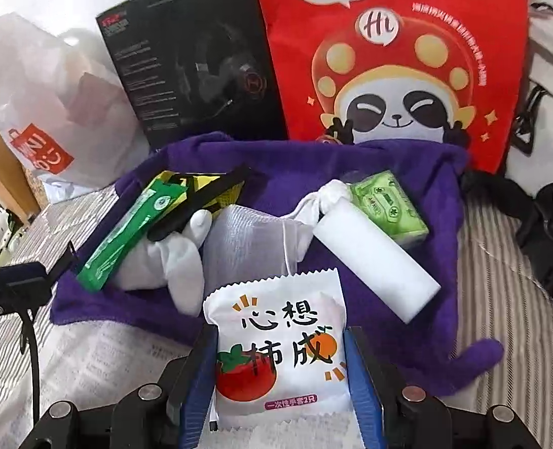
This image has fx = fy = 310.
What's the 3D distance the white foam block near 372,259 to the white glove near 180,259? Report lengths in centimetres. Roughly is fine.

Approximately 15 cm

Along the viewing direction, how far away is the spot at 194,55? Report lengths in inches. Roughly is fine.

Approximately 11 in

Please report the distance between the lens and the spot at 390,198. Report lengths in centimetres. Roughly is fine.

Approximately 24 cm

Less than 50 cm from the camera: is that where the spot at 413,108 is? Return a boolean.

True

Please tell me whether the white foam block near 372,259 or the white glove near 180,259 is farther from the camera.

The white glove

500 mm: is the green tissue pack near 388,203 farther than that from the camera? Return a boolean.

False

